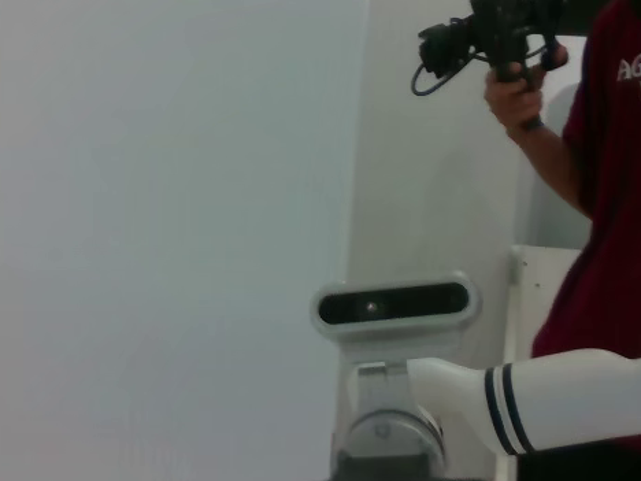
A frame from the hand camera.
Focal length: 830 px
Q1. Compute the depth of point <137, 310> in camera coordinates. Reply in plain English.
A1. The range from the camera to point <137, 310> is 79.2 centimeters.

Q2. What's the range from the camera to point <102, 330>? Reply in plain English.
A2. Point <102, 330> lies at roughly 79.1 centimeters from the camera.

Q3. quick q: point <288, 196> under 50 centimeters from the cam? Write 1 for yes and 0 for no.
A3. 0

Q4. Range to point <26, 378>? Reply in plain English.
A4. The range from the camera to point <26, 378> is 78.8 centimeters.

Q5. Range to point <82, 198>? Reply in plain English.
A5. The estimated depth of point <82, 198> from the camera is 78.6 centimeters.

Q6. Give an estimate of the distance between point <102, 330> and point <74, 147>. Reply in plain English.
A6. The actual distance between point <102, 330> and point <74, 147> is close to 17.7 centimeters.

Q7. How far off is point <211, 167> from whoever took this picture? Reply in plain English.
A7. The picture puts point <211, 167> at a depth of 79.4 centimeters.

